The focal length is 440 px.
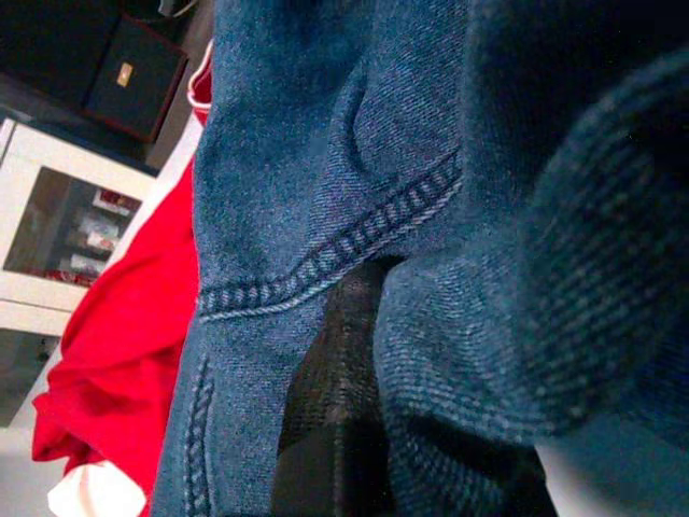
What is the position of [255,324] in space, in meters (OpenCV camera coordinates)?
(-0.021, 0.015, 0.101)

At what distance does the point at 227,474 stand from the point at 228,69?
101 millimetres

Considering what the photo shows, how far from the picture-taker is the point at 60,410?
42.6cm

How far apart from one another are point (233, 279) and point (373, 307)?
0.05 metres

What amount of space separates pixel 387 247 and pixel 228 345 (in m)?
0.04

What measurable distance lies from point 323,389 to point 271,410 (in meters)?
0.04

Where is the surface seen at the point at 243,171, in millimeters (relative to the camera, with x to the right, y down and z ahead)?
(-27, -23, 115)

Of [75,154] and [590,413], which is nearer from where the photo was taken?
[590,413]

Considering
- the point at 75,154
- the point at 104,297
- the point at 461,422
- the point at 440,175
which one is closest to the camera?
the point at 461,422

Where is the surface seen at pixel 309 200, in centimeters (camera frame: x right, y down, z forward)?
(-0.9, -1.4, 10.4)

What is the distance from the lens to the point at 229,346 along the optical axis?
0.335ft

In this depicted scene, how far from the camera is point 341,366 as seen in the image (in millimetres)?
60

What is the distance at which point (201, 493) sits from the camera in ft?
0.33

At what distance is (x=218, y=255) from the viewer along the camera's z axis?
10.9cm

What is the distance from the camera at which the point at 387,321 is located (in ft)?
0.20

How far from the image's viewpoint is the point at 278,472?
60 millimetres

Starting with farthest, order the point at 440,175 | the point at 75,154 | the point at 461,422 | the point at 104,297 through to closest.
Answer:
the point at 75,154, the point at 104,297, the point at 440,175, the point at 461,422

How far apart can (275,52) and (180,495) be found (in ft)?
0.37

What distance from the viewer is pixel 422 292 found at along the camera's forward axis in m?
0.06

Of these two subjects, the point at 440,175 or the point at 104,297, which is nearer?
the point at 440,175

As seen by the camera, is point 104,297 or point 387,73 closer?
point 387,73

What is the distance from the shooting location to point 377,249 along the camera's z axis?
0.09 m

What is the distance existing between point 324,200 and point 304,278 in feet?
0.06
